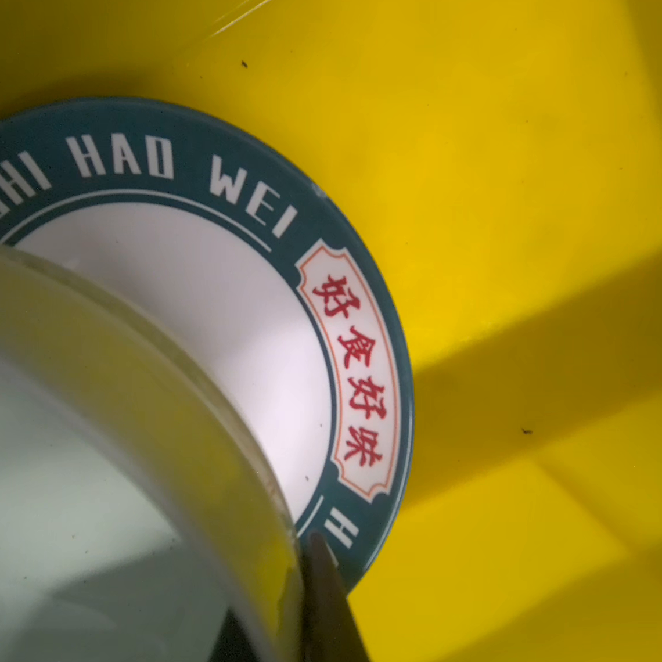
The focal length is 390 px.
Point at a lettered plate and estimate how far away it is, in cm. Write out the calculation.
Pixel: (132, 190)
Endpoints: (1, 122), (411, 449)
Size in pixels = sqrt((411 - 1)**2 + (449 - 122)**2) = 524 px
Real size ~ 16.6 cm
Depth = focal length * real size / size in pixels = 390 * 16.6 / 524 = 12.4 cm
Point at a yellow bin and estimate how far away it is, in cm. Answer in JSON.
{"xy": [573, 151], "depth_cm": 15.8}
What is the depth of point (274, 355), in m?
0.148
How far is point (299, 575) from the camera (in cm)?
7.8
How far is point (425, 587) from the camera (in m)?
0.153
